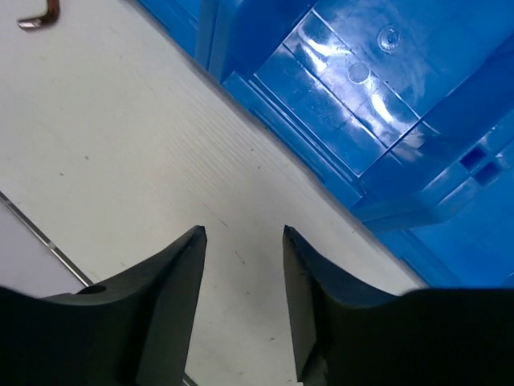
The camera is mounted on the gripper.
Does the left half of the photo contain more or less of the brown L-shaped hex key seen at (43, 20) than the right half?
more

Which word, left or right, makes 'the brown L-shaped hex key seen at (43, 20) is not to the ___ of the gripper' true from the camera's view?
right

